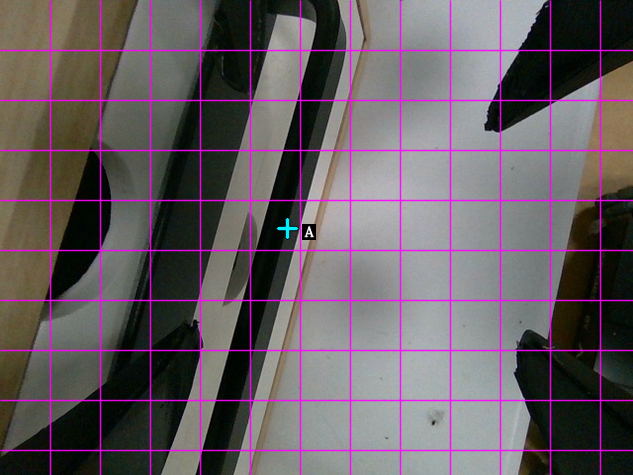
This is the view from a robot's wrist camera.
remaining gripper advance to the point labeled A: 2.2 cm
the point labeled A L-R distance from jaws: left: 1.7 cm
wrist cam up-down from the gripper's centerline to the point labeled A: up: 1.7 cm
